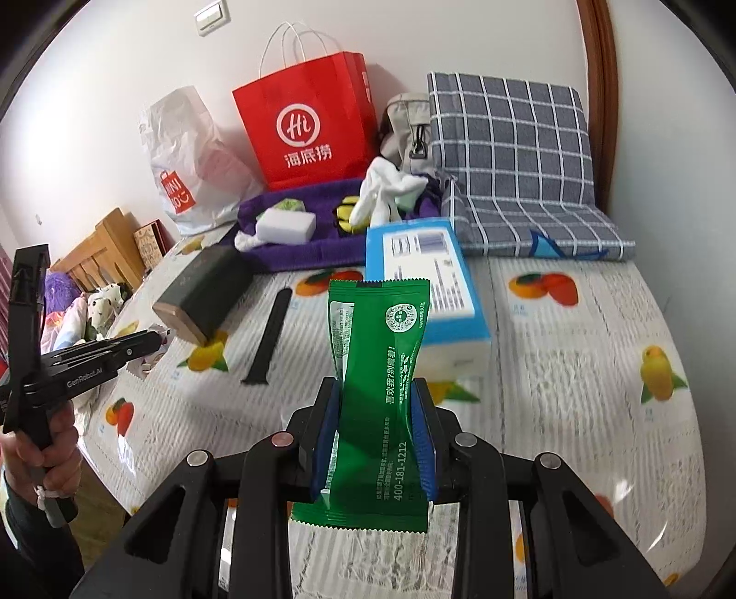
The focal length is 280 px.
<question>Guess how far point x=425, y=245 is from the lens. (in mm) Leave out the unit.</question>
<answer>253</answer>
<question>Of the two, point x=601, y=236 and point x=356, y=381, which is closest to the camera?</question>
<answer>point x=356, y=381</answer>
<question>Identify the one closer to the camera: point x=363, y=223 or point x=559, y=380.</question>
<answer>point x=559, y=380</answer>
<question>Kindly provide the distance between point x=559, y=380 and point x=363, y=223. (in mm) Leave out the unit.</question>
<answer>274</answer>
<question>Which is farther from the spot the photo was taken from, point x=244, y=195 or point x=513, y=151?</question>
<answer>point x=244, y=195</answer>
